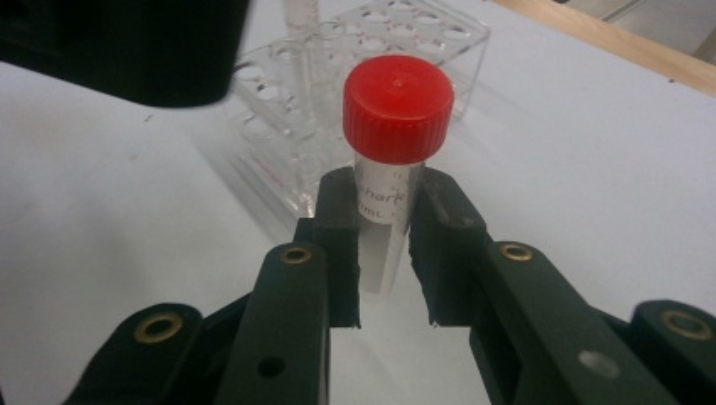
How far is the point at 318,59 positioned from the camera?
212 mm

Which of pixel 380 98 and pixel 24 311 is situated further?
pixel 24 311

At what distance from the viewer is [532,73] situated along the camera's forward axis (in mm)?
323

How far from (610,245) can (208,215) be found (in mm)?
247

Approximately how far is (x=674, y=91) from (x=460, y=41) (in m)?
0.225

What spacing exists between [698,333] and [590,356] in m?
0.023

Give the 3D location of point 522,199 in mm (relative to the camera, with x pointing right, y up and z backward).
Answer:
(108, 2, -240)

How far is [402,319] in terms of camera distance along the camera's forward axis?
19.3 cm

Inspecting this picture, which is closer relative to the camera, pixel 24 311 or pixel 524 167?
pixel 24 311

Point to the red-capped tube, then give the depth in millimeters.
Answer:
[394,152], 66 millimeters

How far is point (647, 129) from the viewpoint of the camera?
0.930 feet

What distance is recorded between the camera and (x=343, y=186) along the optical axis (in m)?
0.090

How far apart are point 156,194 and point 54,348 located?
0.320ft

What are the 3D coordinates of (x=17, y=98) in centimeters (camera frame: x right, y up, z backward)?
(-26.8, 8.2, -28.8)

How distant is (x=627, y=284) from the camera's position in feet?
0.677

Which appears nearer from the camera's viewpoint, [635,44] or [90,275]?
[90,275]

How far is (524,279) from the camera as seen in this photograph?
65 mm

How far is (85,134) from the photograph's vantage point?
26.7 cm
